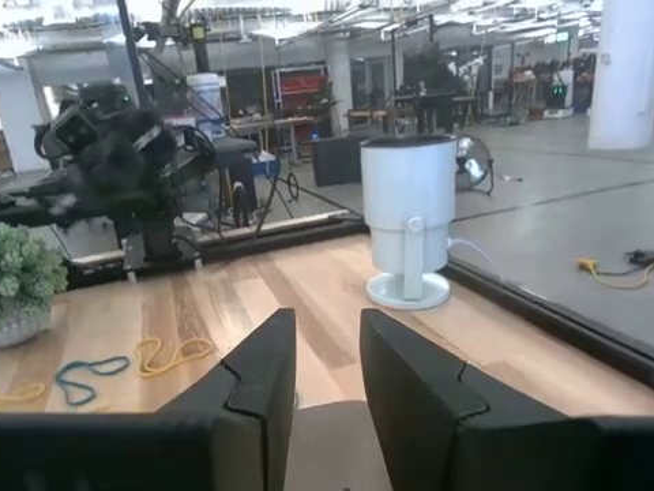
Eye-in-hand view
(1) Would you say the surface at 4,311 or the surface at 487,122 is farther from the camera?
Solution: the surface at 487,122
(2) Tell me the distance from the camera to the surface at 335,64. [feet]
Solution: about 13.2 ft
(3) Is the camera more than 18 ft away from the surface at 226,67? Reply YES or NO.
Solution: NO
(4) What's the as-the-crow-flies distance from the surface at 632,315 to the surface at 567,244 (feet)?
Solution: about 3.0 ft
